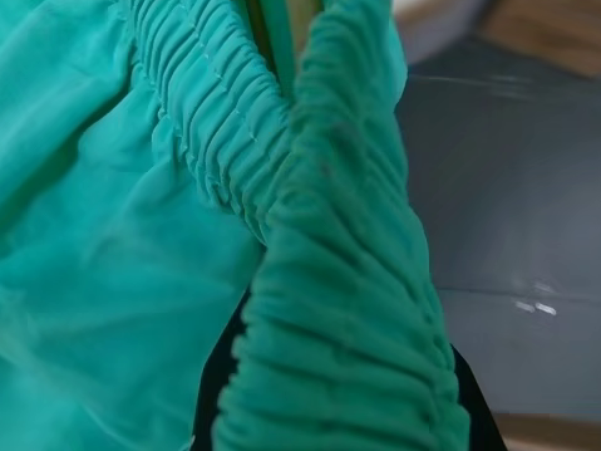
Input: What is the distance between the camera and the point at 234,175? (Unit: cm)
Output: About 8.9 cm.
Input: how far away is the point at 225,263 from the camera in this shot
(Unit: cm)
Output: Roughly 10.0 cm from the viewpoint.
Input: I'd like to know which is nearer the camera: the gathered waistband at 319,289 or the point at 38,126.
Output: The closer one is the gathered waistband at 319,289.
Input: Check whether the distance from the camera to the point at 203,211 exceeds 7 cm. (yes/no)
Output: Yes
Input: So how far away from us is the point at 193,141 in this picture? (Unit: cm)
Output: It's roughly 9.5 cm from the lens.
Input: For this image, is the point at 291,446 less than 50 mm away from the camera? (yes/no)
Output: No
